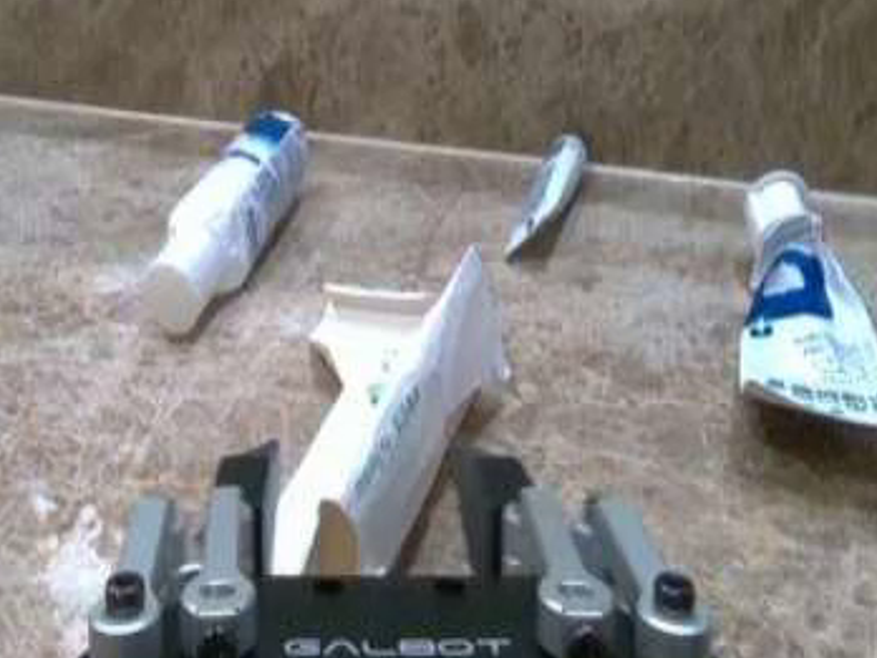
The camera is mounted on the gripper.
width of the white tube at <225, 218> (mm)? approximately 44 mm
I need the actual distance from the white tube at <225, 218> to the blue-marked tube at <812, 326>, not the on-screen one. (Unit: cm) approximately 24.6 cm
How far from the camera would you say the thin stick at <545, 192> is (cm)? approximately 41.1 cm
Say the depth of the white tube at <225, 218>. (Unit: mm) approximately 363 mm
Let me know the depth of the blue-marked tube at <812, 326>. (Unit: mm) approximately 328 mm
